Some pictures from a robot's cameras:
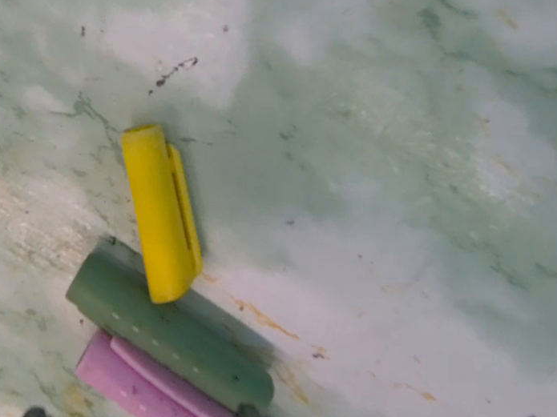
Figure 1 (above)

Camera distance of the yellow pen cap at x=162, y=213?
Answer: Maybe 13 centimetres.
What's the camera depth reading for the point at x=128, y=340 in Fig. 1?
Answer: 14 centimetres from the camera.
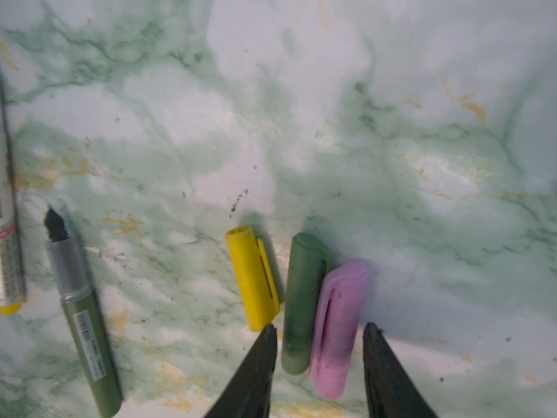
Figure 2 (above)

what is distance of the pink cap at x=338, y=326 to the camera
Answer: Approximately 9 centimetres.
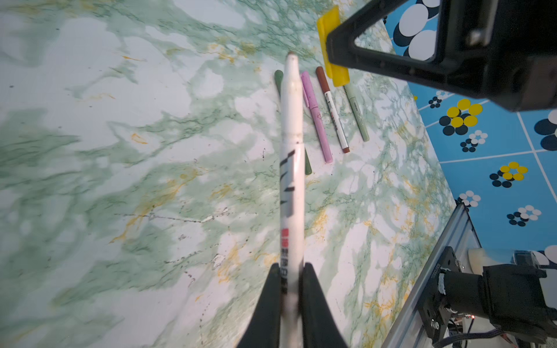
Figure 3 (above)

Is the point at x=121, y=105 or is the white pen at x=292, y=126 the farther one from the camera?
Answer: The point at x=121, y=105 is the farther one.
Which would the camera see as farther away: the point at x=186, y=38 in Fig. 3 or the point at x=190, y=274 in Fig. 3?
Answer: That's the point at x=186, y=38 in Fig. 3.
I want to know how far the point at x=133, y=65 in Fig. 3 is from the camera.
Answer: Close to 18 centimetres.
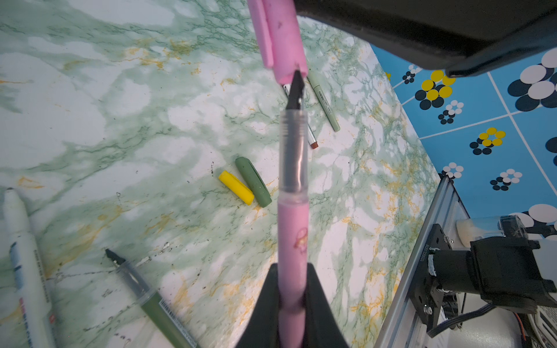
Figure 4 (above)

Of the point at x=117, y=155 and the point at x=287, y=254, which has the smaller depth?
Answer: the point at x=287, y=254
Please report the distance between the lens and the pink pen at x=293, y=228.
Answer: Its depth is about 7 centimetres.
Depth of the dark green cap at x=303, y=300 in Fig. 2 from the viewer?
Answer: It's about 9 centimetres away.
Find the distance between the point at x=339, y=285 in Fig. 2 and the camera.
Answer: The point at x=339, y=285 in Fig. 2 sits about 8 centimetres away.
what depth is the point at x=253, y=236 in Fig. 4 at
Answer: About 20 centimetres from the camera.
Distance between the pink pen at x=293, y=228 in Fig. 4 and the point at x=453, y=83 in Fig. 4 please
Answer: It comes to 64 centimetres.
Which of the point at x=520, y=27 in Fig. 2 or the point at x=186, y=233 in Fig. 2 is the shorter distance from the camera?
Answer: It looks like the point at x=520, y=27 in Fig. 2 is nearer.
